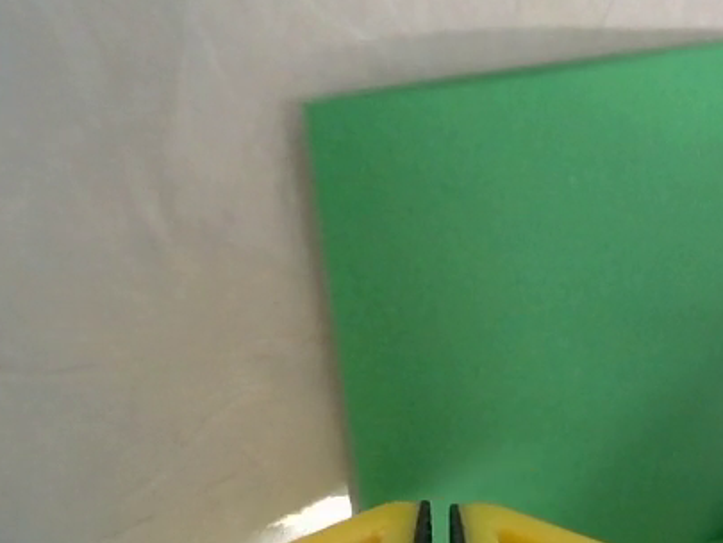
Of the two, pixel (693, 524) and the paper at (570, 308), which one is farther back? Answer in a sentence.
Of pixel (693, 524) and the paper at (570, 308), the more distant from the viewpoint is pixel (693, 524).
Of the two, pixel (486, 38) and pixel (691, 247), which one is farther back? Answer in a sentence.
Of pixel (486, 38) and pixel (691, 247), the more distant from the viewpoint is pixel (691, 247).
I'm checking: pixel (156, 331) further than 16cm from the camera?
no
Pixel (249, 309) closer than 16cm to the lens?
yes
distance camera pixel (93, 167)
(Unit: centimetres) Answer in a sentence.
The camera is separated from pixel (93, 167) by 7.8cm.
